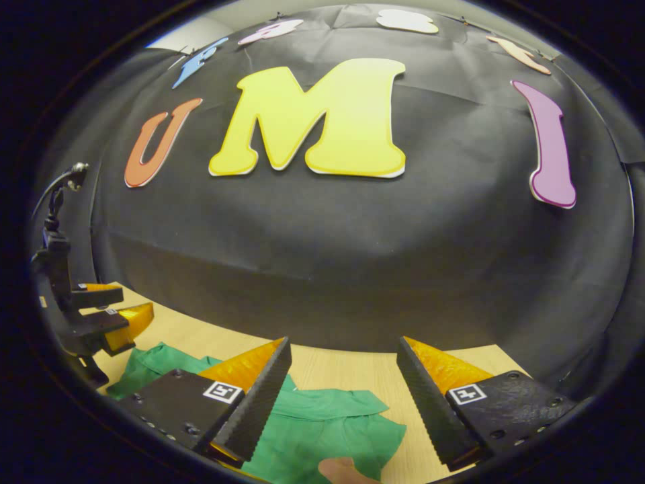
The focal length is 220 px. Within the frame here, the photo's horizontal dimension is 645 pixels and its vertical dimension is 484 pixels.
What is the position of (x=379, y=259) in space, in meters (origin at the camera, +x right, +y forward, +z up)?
(0.079, 0.292, -0.028)

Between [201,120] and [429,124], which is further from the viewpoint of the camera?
[201,120]

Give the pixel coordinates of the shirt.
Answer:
(326, 430)

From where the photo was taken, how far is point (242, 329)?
38.9cm

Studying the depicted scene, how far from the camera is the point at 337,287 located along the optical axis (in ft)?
1.032

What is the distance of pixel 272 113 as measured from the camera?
1.034 feet

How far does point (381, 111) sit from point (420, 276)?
30.2cm

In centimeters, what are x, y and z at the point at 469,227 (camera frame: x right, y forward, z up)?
(20.9, 25.5, 2.5)

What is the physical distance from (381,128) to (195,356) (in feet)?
1.780

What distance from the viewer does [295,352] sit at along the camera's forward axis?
362 millimetres

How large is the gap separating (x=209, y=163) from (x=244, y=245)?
0.644ft

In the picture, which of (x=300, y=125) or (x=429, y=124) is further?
(x=300, y=125)

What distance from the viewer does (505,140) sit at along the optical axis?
211mm

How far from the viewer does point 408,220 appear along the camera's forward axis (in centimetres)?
27.6

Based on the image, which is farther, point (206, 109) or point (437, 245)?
point (206, 109)

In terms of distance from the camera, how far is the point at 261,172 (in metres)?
0.321

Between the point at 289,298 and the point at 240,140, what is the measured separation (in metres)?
0.325

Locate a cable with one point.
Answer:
[54,185]

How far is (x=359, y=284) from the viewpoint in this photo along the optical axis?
30.7 centimetres
